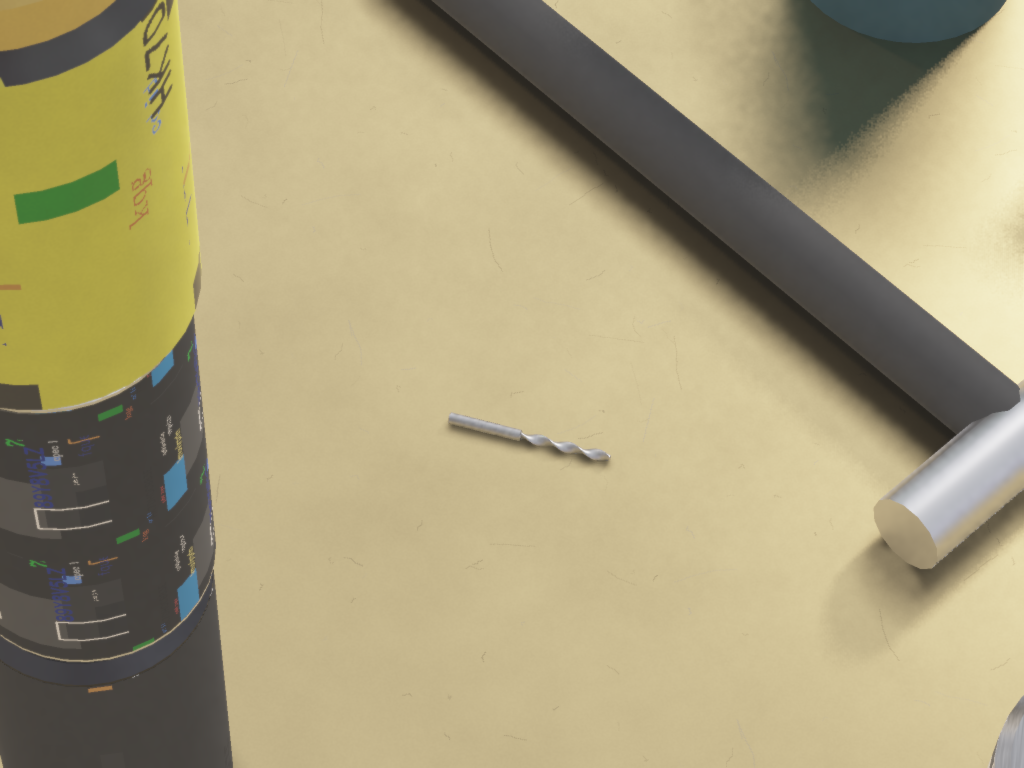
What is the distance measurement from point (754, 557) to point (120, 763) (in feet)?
0.753

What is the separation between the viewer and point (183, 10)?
1035 mm

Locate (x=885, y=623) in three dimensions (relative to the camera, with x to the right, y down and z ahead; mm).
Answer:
(117, 75, 898)

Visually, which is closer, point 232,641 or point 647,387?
point 232,641

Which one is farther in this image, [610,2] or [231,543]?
[610,2]

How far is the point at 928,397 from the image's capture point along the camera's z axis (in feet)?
3.049

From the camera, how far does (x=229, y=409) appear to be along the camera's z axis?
3.071ft

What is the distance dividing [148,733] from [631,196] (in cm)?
30.4

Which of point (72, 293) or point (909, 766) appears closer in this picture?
point (72, 293)

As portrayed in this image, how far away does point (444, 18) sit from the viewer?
103.7cm

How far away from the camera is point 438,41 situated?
3.380ft

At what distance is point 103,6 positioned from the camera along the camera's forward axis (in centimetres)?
54.6

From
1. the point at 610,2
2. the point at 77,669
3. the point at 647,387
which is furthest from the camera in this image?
the point at 610,2

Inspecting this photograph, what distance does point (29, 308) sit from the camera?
601 millimetres

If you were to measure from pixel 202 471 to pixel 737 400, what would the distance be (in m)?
0.276

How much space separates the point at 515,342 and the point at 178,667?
234 millimetres

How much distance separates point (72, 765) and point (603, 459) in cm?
22.4

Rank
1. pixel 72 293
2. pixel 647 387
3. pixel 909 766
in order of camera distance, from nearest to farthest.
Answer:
pixel 72 293, pixel 909 766, pixel 647 387

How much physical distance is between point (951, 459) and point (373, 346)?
0.194m

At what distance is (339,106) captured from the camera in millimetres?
1011

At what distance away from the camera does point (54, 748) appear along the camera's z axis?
77.4 centimetres

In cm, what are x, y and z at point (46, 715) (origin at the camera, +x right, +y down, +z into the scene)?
(-12.3, 8.7, 75.9)

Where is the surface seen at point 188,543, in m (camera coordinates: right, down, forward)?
(-0.081, 0.040, 0.722)
